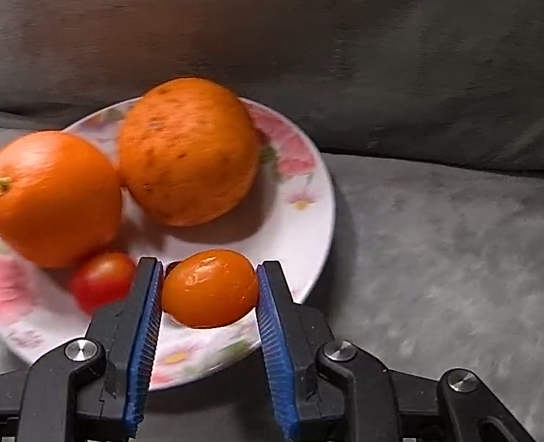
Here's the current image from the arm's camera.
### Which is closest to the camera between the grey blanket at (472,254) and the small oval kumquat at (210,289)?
The small oval kumquat.

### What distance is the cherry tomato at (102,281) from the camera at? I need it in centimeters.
About 17 cm from the camera.

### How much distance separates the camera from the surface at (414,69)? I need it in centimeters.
Around 19 cm.

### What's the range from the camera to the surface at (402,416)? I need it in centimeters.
The depth is 7 cm.

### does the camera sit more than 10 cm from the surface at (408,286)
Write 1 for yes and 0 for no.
1

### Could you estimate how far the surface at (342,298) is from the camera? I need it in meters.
Estimated at 0.19 m.

